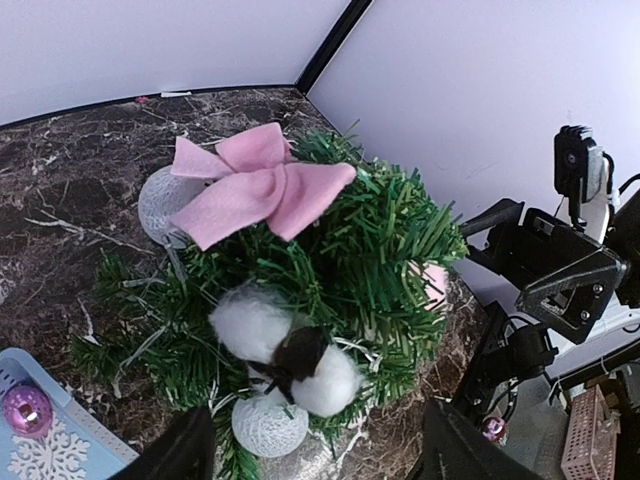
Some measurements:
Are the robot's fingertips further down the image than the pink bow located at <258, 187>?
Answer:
Yep.
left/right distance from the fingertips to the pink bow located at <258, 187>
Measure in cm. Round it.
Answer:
Close to 3 cm left.
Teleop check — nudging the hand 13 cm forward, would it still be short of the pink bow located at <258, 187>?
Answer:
nope
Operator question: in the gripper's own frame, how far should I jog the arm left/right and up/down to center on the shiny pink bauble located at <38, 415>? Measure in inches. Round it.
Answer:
In the gripper's own frame, pointing the fingers straight at the shiny pink bauble located at <38, 415> calls for a shift of 9 in left and 5 in down.
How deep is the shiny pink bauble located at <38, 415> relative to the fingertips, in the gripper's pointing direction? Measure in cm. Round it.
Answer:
The shiny pink bauble located at <38, 415> is 6 cm ahead.
